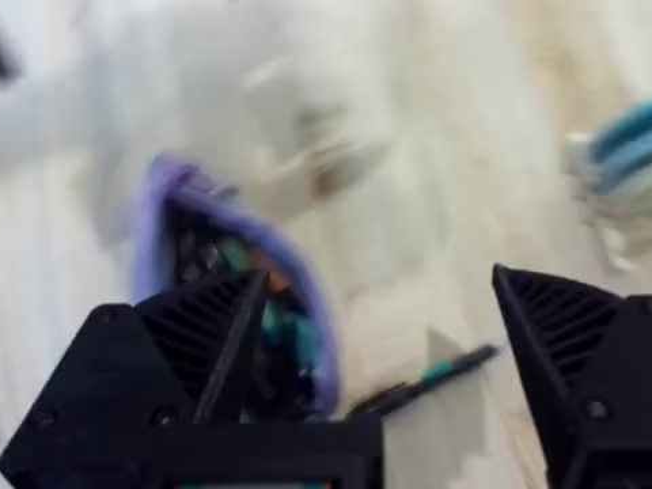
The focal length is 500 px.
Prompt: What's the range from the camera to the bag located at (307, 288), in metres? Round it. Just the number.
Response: 0.31

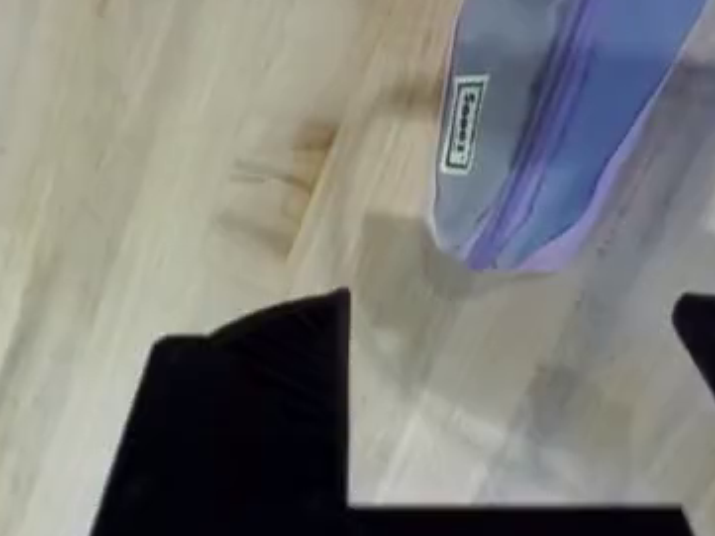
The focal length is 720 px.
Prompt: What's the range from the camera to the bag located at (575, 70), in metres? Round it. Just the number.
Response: 0.25

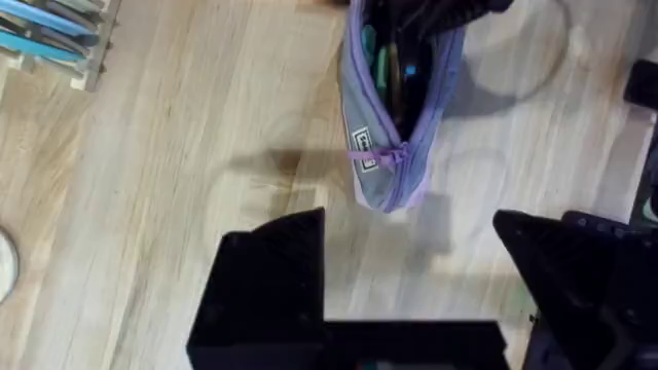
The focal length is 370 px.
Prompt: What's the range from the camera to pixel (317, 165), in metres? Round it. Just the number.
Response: 0.40

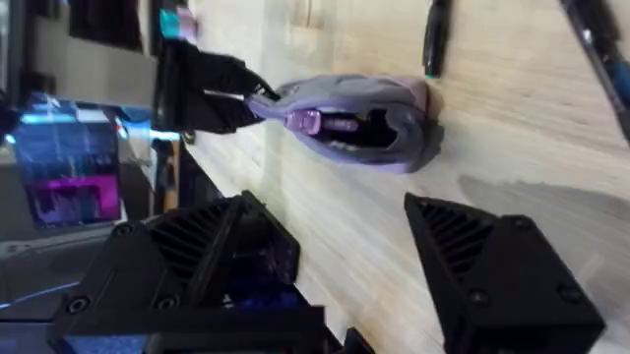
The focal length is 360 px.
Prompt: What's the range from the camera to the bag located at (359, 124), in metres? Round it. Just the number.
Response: 0.28

